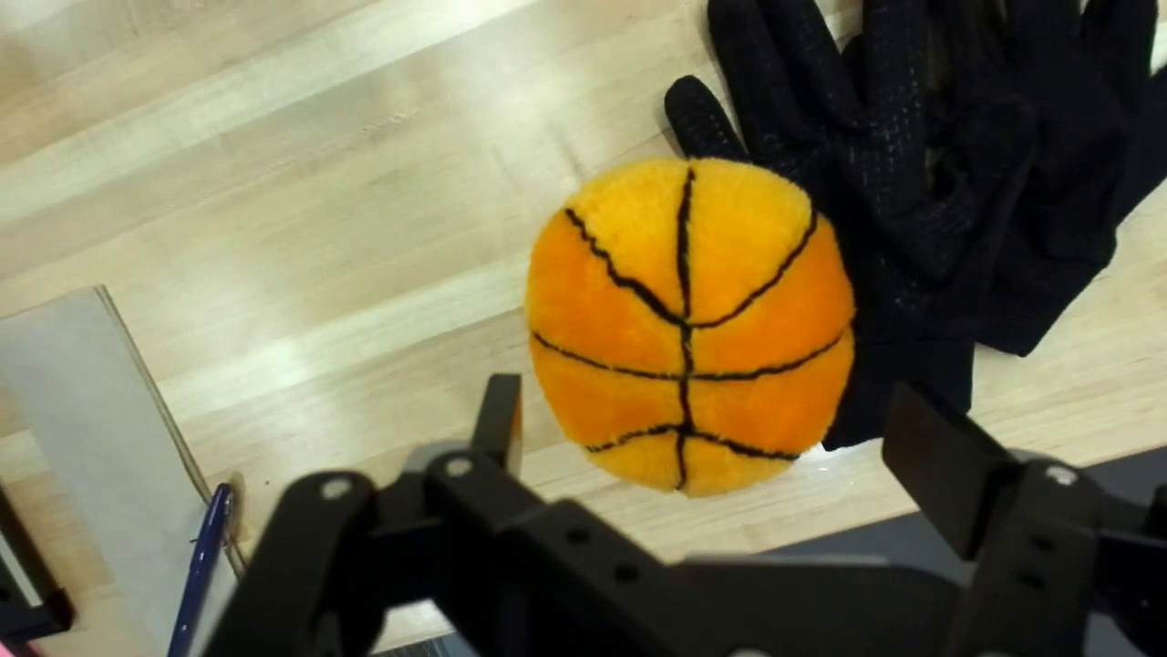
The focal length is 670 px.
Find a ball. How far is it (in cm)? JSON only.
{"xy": [690, 304], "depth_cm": 22.3}
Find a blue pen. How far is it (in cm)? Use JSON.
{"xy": [212, 535], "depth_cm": 37.4}
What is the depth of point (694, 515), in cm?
36.4
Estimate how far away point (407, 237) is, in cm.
33.7
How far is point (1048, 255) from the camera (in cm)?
28.9
